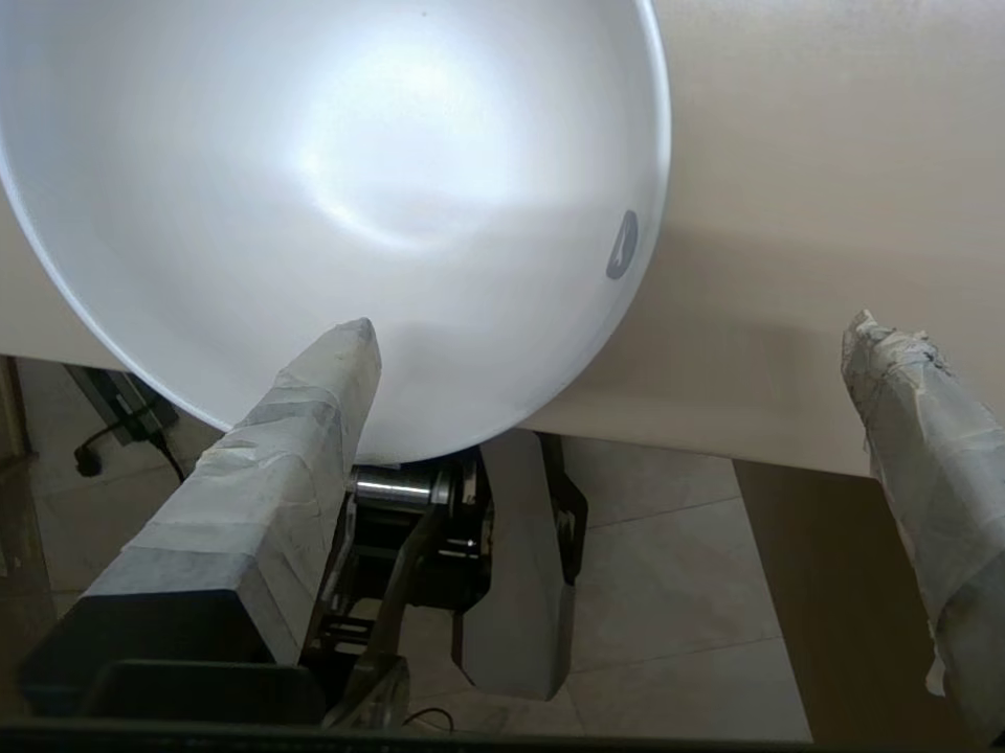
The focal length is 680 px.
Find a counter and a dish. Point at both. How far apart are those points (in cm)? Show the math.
Counter: pixel (885, 157), depth ≈ 16.1 cm
Dish: pixel (329, 198), depth ≈ 15.8 cm
Gap in the image plane ≈ 13.3 cm
Depth gap = 16.1 - 15.8 = 0.3 cm
Distance = √(gap in the image plane² + depth gap²) = √(13.3² + 0.3²) = 13.3 cm
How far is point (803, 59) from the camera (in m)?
0.155
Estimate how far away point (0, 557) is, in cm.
145.7
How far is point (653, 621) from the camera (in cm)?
135.5
